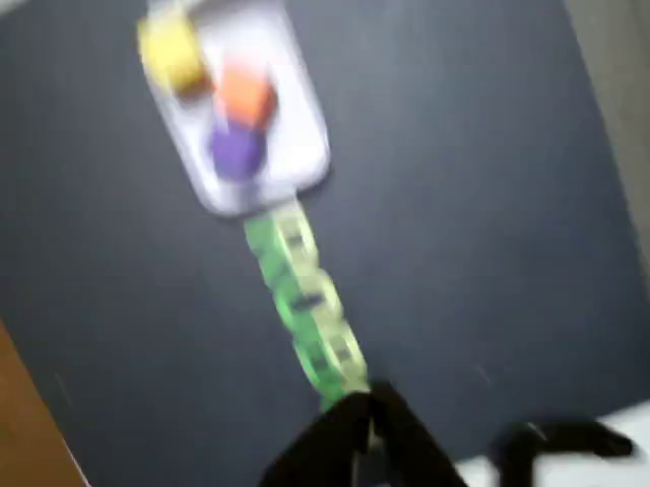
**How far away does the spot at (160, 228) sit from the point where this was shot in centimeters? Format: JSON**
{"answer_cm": 23.0}

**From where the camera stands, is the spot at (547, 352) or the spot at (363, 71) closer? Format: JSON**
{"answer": "spot at (363, 71)"}

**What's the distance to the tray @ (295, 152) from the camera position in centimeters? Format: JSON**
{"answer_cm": 22.0}

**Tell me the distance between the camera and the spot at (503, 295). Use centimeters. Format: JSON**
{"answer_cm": 23.7}

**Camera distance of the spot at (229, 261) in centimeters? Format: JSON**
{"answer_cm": 23.3}

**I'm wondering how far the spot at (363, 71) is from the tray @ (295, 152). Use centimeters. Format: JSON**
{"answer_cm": 6.3}

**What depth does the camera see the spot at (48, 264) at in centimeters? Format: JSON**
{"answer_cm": 23.3}

